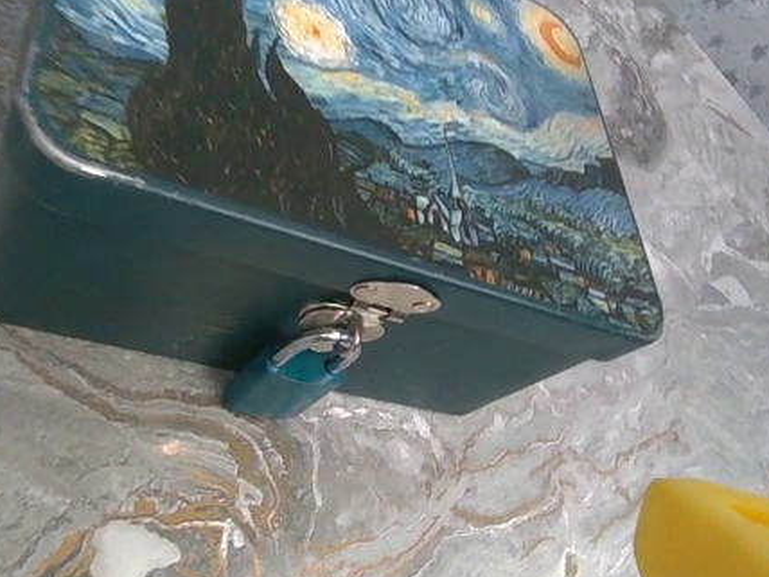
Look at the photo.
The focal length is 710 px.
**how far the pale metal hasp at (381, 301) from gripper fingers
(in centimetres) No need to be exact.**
7

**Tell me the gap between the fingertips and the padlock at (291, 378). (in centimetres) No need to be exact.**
9

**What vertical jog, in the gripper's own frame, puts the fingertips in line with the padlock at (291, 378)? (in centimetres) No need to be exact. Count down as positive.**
4

